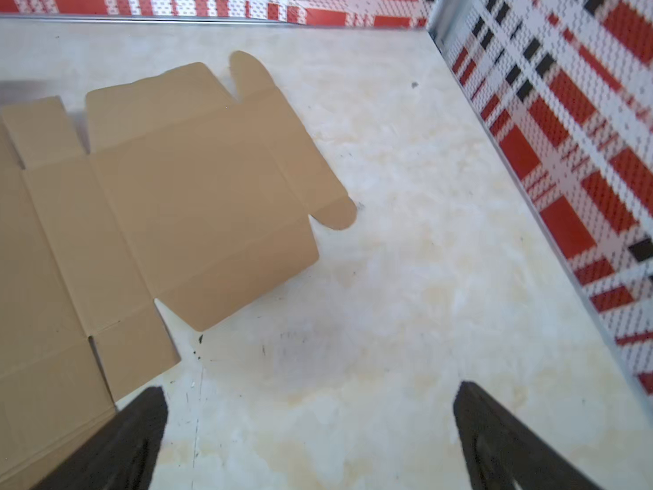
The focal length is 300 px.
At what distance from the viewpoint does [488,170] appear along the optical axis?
1.198 ft

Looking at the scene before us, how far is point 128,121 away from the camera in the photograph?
305 mm

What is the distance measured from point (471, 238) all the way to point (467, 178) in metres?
0.077

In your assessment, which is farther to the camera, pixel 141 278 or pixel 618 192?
pixel 618 192

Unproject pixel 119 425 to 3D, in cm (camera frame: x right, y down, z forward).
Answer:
(-5.0, 4.1, 7.0)

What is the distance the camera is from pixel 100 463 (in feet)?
0.201

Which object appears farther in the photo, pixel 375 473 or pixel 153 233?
pixel 153 233

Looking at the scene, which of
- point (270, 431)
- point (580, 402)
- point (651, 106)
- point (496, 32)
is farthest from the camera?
point (496, 32)

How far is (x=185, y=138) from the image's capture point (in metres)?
0.308

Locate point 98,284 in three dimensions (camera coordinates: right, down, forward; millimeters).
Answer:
(-185, 30, 230)

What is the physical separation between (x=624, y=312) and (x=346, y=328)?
30.8 centimetres

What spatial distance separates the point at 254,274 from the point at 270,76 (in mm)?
256

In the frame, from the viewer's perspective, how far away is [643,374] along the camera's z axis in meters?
0.327

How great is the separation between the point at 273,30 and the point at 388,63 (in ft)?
0.568

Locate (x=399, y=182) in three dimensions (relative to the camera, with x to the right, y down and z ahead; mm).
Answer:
(80, -65, 333)

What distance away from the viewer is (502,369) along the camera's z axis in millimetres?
262

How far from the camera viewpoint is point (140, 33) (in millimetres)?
370

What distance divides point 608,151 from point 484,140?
0.117 meters

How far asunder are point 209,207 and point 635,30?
44.2 centimetres

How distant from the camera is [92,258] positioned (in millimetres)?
237

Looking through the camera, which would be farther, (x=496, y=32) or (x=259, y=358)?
(x=496, y=32)

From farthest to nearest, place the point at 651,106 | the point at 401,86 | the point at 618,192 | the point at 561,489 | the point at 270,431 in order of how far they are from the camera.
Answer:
the point at 401,86, the point at 618,192, the point at 651,106, the point at 270,431, the point at 561,489

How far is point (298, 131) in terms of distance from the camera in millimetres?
341
